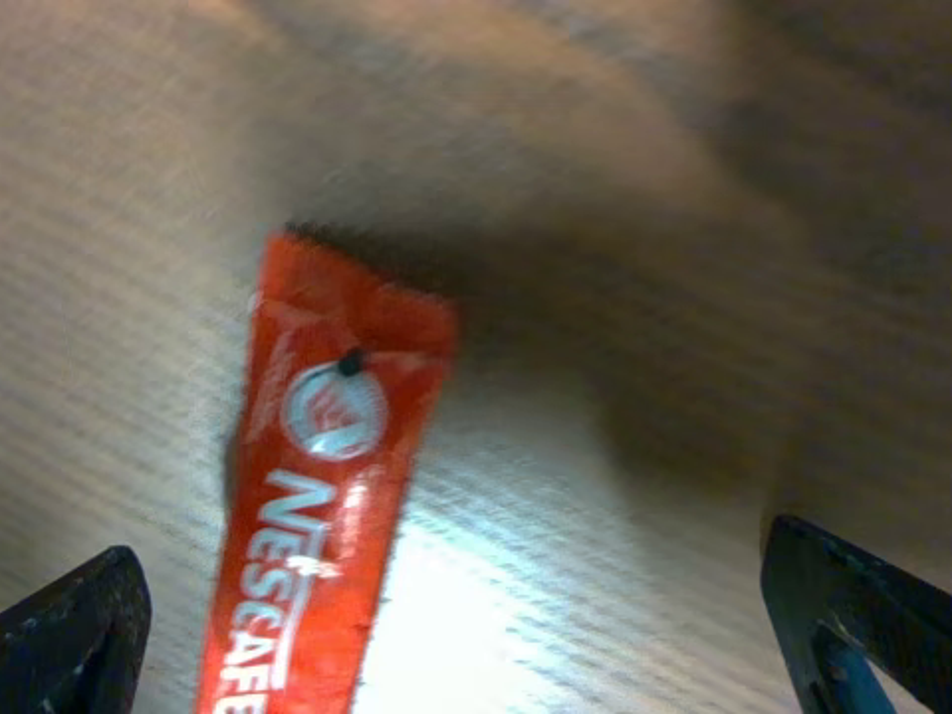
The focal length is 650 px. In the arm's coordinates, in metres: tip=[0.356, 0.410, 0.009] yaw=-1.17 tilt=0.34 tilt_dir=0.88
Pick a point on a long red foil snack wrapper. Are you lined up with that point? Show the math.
Long red foil snack wrapper: pixel (352, 334)
Going straight down, the gripper lands at: (448, 552)
Gap right in the picture ≈ -0.014 m
Gap up in the picture ≈ 0.037 m
Picture right, in the arm's axes = (cos(yaw), sin(yaw)) = (cos(-1.17), sin(-1.17)) = (0.390, -0.921)
Picture up, in the arm's axes = (-sin(yaw), cos(yaw)) = (0.921, 0.390)
Move = gap right * picture right + gap up * picture up = -0.014 * (0.390, -0.921) + 0.037 * (0.921, 0.390) = (0.029, 0.027) m
New position = tip + move = (0.356, 0.410) + (0.029, 0.027) = (0.385, 0.437) m
Length of the move = sqrt(0.029^2 + 0.027^2) = 0.040 m
Lined up (within 0.02 m)? 0.040 >= 0.02, so no
